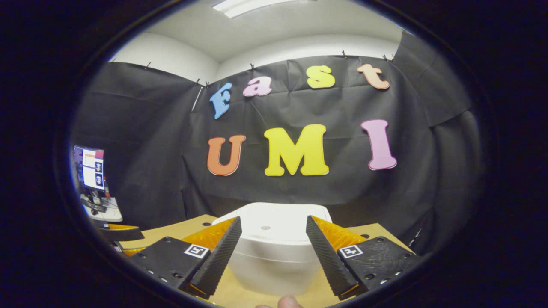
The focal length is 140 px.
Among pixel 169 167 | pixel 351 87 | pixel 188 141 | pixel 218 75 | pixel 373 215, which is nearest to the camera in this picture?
pixel 373 215

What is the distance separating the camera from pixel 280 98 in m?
0.806

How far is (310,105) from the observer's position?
2.392 feet

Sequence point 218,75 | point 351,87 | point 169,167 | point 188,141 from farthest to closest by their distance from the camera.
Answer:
point 218,75 > point 188,141 > point 169,167 > point 351,87

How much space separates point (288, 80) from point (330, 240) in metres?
1.008

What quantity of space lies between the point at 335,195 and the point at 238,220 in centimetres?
59.3

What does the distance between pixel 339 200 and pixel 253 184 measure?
0.488m

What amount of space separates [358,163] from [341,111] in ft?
1.115

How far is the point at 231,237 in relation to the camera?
107 mm

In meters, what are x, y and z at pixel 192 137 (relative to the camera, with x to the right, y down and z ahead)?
(-0.689, -0.198, 0.959)

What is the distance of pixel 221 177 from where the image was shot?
2.716 ft

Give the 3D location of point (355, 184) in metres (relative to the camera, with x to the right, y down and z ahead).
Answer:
(0.393, 0.143, 0.576)

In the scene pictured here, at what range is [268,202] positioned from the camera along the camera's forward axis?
730 mm

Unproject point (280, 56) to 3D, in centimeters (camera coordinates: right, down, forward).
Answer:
(5.2, -144.5, 122.9)

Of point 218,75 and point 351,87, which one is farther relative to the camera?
point 218,75

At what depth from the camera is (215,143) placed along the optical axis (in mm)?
884

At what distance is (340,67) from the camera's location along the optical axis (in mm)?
671

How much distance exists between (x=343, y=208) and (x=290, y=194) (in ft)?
0.979

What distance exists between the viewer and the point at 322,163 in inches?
25.97

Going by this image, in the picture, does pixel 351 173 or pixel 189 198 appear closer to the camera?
pixel 351 173

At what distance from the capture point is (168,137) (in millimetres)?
839

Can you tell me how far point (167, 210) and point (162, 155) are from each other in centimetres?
49.2

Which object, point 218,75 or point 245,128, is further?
point 218,75
